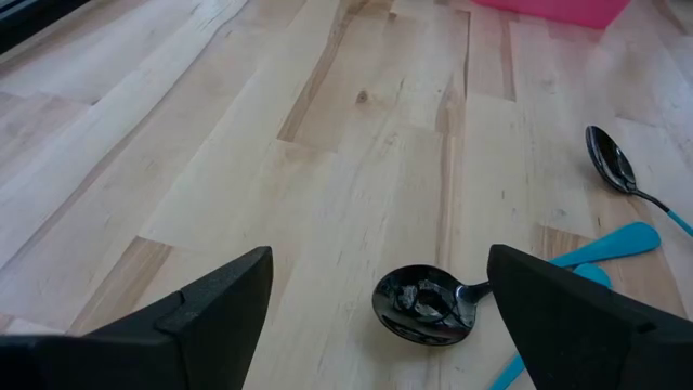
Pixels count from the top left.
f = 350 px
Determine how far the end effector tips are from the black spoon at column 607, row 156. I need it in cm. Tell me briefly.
My estimate: 22.5 cm.
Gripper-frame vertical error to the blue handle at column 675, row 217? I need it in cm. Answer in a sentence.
Move the gripper 3.4 cm down.
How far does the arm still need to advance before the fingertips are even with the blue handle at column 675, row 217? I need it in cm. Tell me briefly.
11.5 cm.
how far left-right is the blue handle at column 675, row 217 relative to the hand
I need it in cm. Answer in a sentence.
It comes to 20.4 cm to the right.
